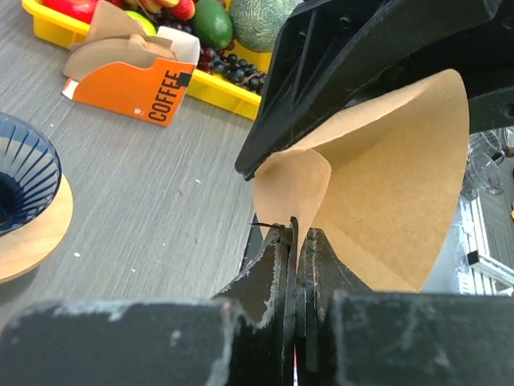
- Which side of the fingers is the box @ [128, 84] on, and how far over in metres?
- The off-center distance of the box @ [128, 84] from the gripper centerline is 0.22 metres to the left.
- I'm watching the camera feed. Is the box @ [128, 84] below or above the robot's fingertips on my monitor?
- The box @ [128, 84] appears above the robot's fingertips in the shot.
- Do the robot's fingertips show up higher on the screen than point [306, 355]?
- Yes.
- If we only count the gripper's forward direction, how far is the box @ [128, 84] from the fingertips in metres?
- The gripper's remaining advance to be level with the box @ [128, 84] is 0.34 metres.
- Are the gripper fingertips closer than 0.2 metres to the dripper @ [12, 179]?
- no
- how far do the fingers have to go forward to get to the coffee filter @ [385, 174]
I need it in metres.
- The along-axis distance from the fingertips to the coffee filter @ [385, 174] works out to 0.02 metres.
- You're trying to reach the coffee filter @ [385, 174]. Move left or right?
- To center on the coffee filter @ [385, 174], the arm must translate right.
